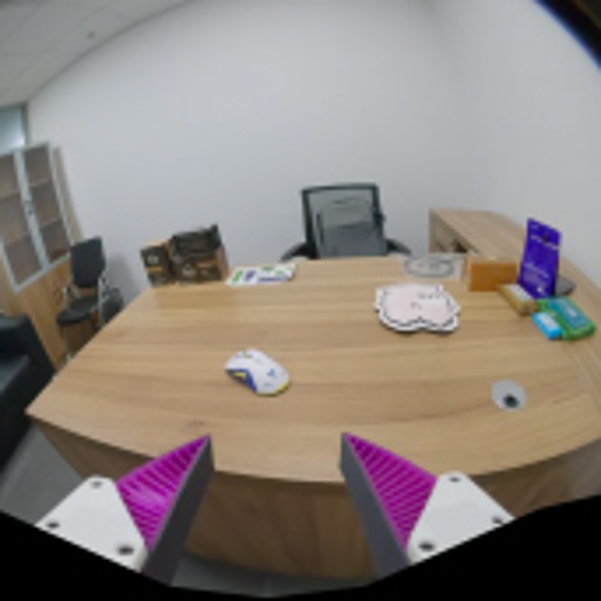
**What's the range from the camera to the surface at <462, 423>?
1: 8 cm 2: 36 cm 3: 17 cm**
2

**Nearer to camera: the surface at <381, 335>, or the surface at <54, 268>?
1: the surface at <381, 335> 2: the surface at <54, 268>**
1

**Which sits closer to the camera, the surface at <349, 254> or the surface at <451, 525>, in this frame?
1: the surface at <349, 254> 2: the surface at <451, 525>**
2

**Identify whichever of the surface at <19, 272> and the surface at <89, 223> lies farther from the camera.
1: the surface at <89, 223> 2: the surface at <19, 272>**
1

**For the log: distance between the surface at <19, 272> and the surface at <381, 335>?
1: 1444 cm 2: 267 cm 3: 823 cm 4: 469 cm**
2

